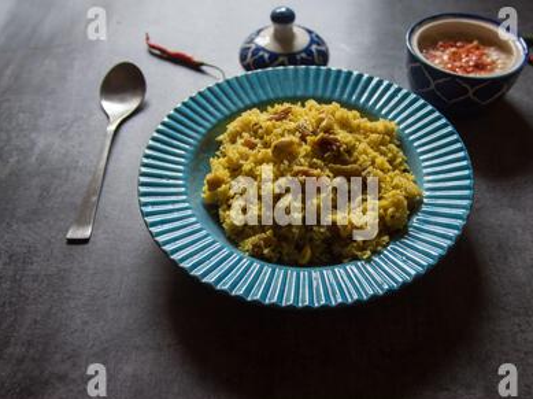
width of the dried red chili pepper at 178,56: 0.4 inches
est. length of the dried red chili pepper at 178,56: 3.2 inches
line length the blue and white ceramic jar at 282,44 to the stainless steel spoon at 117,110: 6.2 inches
